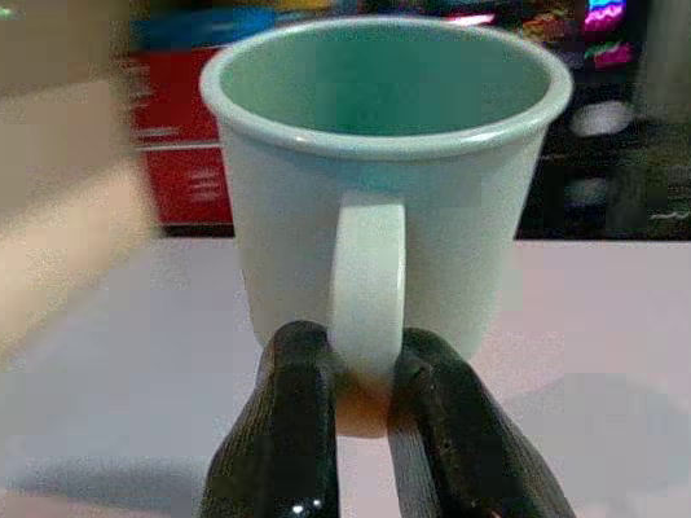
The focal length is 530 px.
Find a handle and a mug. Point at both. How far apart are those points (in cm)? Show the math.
Handle: at (369, 255), depth ≈ 8.4 cm
Mug: at (435, 168), depth ≈ 9.0 cm
Gap across the image ≈ 2.0 cm
Depth gap = 9.0 - 8.4 = 0.6 cm
Total distance = sqrt(gap across the image^2 + depth gap^2) = sqrt(2.0^2 + 0.6^2) = 2.1 cm
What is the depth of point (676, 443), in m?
0.294
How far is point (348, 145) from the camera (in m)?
0.088
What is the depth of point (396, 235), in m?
0.087
